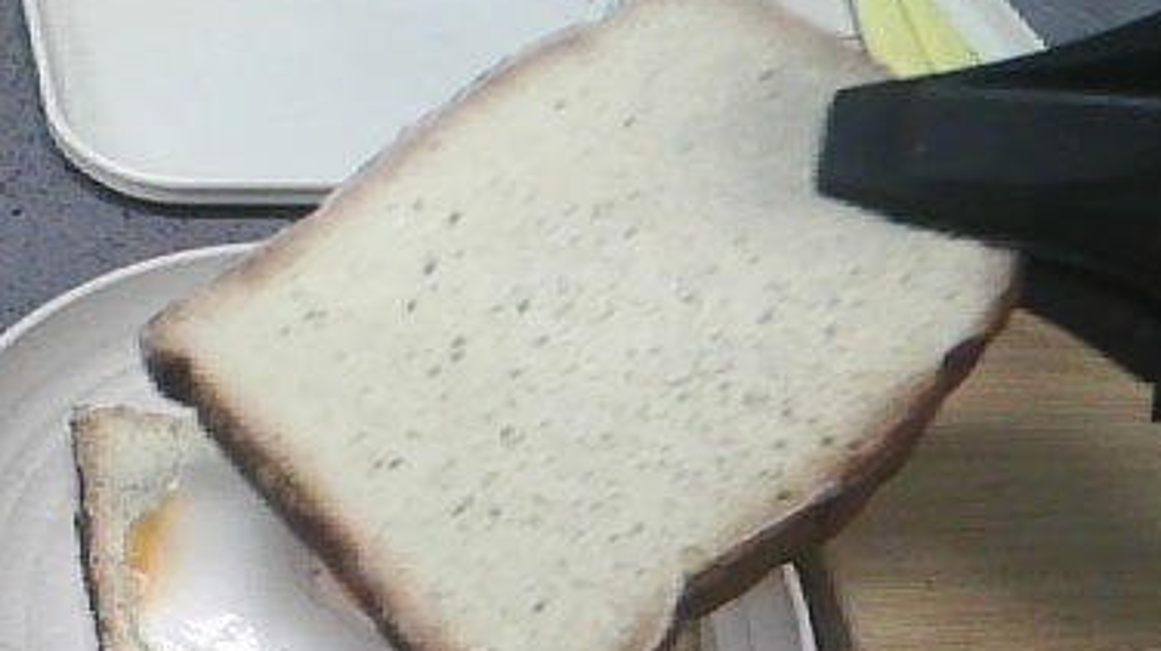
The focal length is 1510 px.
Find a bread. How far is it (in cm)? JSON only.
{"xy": [572, 365], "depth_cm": 27.8}
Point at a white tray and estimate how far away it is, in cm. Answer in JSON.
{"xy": [230, 57], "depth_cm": 47.6}
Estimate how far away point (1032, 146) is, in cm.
25.7
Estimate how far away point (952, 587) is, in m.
0.383
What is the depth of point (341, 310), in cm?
28.7
